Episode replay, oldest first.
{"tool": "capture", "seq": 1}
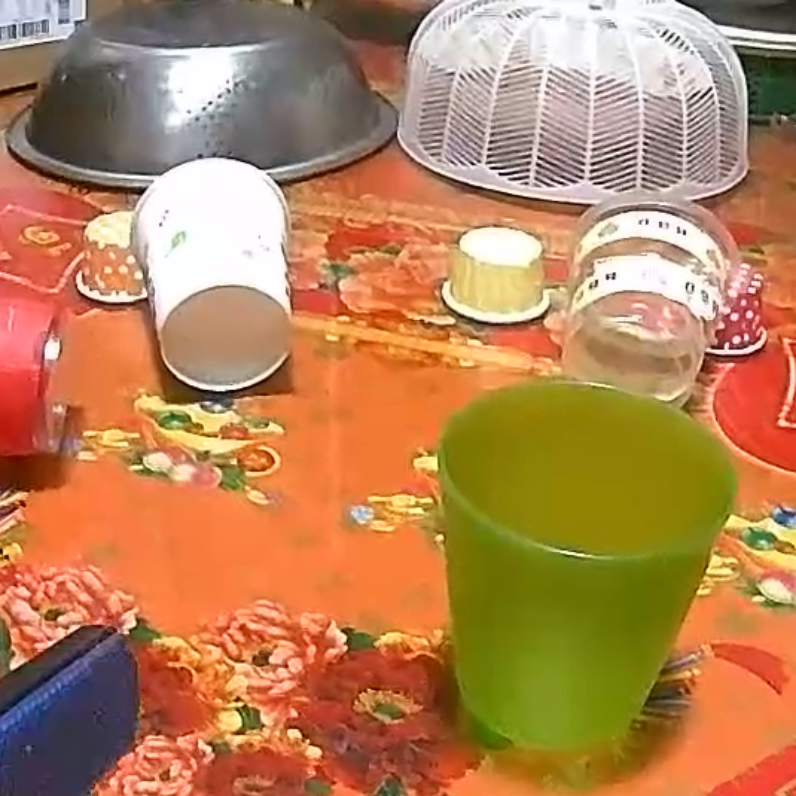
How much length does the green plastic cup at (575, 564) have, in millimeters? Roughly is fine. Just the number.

101

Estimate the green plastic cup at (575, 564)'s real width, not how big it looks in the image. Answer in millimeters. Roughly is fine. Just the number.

61

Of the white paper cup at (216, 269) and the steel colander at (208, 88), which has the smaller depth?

white paper cup

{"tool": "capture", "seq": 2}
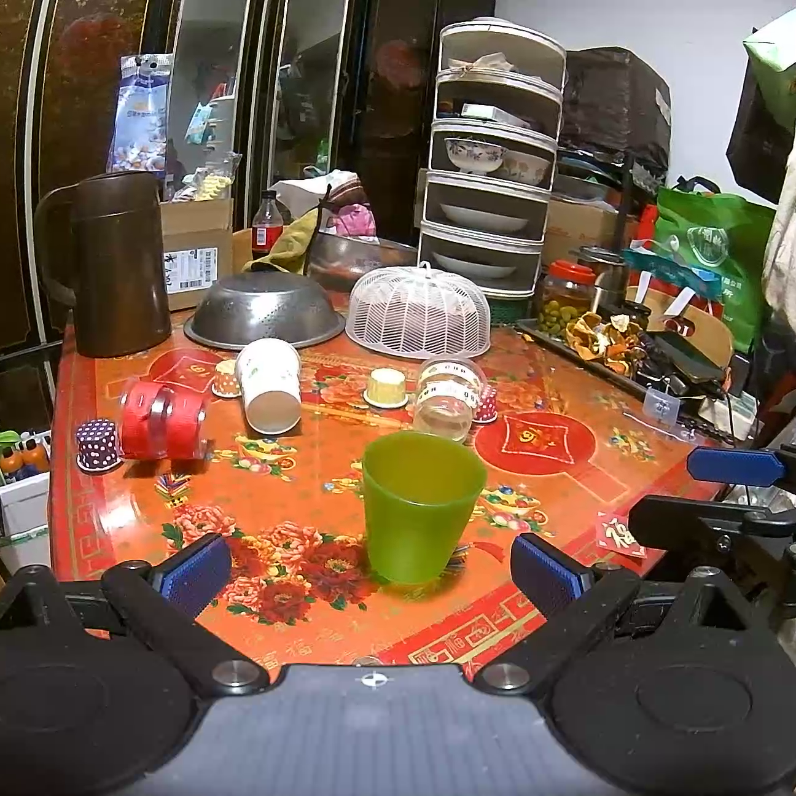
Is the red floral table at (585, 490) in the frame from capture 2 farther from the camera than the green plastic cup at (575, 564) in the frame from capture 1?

Yep

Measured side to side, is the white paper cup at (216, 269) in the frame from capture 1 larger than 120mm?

Nope

